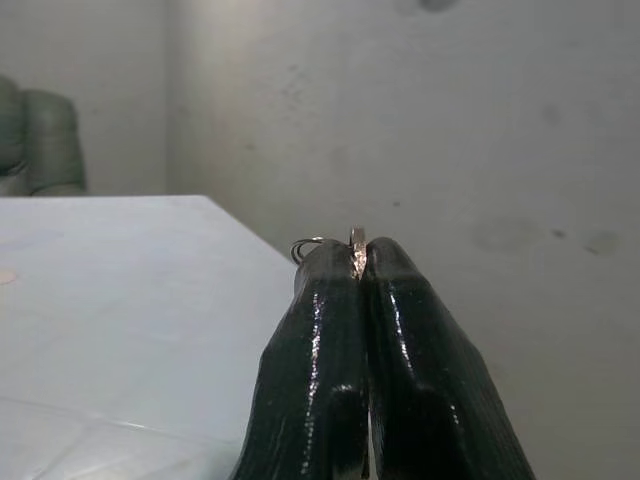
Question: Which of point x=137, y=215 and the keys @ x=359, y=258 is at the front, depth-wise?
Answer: Out of point x=137, y=215 and the keys @ x=359, y=258, closest to the camera is the keys @ x=359, y=258.

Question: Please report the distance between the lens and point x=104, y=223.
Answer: From where the picture was taken, point x=104, y=223 is about 0.799 m away.

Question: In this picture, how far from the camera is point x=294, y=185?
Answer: Relative to the camera, point x=294, y=185 sits at a depth of 0.909 m.

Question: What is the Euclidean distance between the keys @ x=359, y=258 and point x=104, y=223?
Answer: The keys @ x=359, y=258 and point x=104, y=223 sit about 0.827 m from each other.

